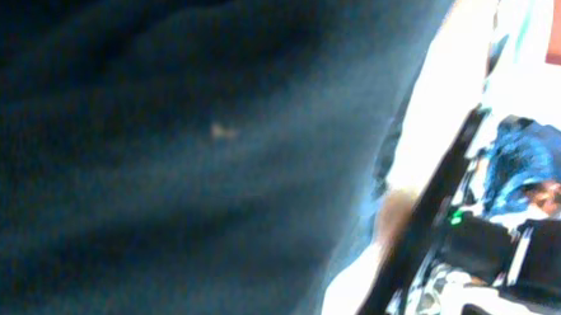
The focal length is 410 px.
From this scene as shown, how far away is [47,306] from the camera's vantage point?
0.226 feet

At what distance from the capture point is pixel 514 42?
54.4 centimetres

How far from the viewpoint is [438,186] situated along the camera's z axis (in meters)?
0.442

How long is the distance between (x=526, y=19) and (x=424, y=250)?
1.126 ft

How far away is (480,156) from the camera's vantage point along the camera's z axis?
497mm

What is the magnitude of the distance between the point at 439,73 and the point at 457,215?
16.5cm

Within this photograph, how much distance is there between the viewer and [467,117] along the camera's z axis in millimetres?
509

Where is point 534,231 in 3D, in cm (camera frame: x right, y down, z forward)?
(23.8, 7.0, 38.8)

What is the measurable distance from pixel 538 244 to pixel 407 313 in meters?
0.134

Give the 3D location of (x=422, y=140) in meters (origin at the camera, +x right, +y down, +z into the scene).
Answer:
(0.121, -0.014, 0.356)

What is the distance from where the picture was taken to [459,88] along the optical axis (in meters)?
0.423

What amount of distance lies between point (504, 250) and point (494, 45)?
0.251 m

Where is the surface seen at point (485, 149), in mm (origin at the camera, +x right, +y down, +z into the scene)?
(258, -10, 528)

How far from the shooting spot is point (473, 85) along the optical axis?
19.15 inches

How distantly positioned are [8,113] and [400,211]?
334mm

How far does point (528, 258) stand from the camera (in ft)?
1.233

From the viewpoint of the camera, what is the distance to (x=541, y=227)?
1.270ft
